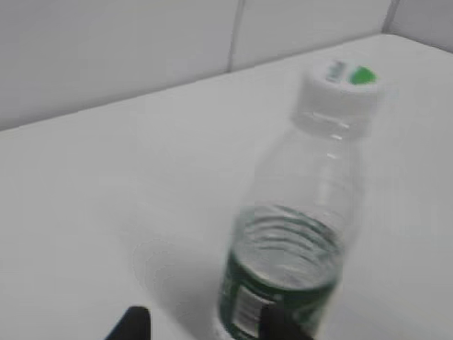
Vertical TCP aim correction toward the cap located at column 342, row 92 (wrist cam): up
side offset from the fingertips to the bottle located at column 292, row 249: 40 millimetres to the right
